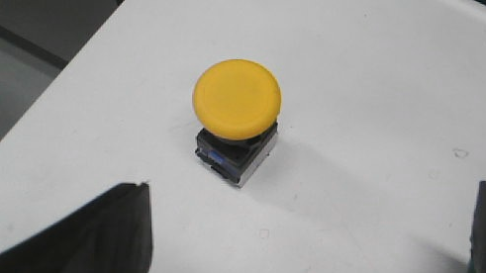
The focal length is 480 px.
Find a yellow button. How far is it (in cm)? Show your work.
Location: (238, 92)
Edge pixels: (193, 99), (280, 99)
Size in pixels = 280 - 193 = 87 px
True size ≈ 3.7 cm
Distance from the camera = focal length · true size / size in pixels = 480 · 3.7 / 87 = 20.4 cm
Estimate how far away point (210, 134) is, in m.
0.24
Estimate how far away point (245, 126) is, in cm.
20.4
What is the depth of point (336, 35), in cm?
32.1
